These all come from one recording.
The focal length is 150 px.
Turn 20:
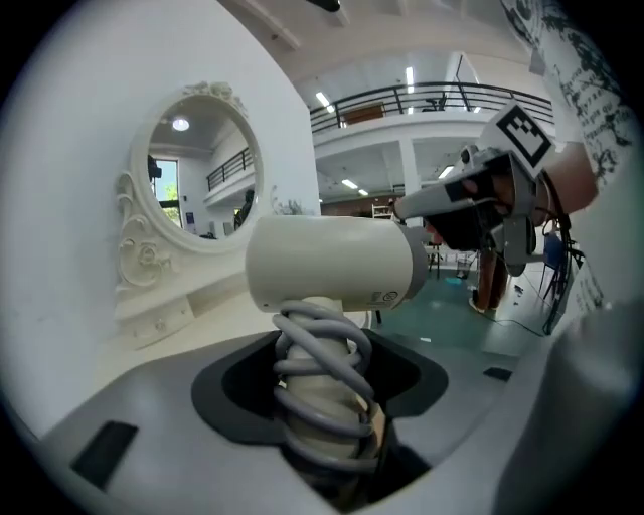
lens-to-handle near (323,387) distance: 6cm
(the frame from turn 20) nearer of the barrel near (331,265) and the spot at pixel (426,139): the barrel near (331,265)
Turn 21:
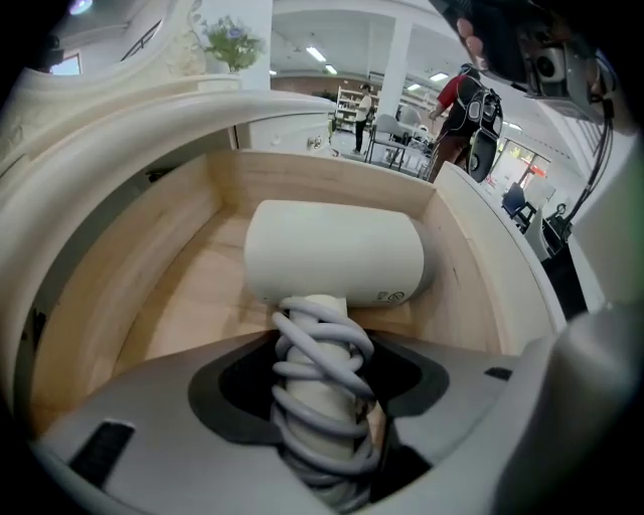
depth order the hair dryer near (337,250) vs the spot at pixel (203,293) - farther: the spot at pixel (203,293)
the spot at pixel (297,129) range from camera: 22cm
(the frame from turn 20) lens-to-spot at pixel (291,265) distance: 9cm
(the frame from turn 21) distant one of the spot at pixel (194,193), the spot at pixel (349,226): the spot at pixel (194,193)
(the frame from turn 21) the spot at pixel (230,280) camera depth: 13cm
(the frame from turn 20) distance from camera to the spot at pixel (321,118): 280cm
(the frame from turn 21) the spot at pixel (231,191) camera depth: 17cm
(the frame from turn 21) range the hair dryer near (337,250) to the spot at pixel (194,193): 19cm
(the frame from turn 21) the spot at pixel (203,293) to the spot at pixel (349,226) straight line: 14cm
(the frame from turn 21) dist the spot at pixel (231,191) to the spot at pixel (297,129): 17cm
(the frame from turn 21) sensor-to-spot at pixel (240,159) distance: 14cm
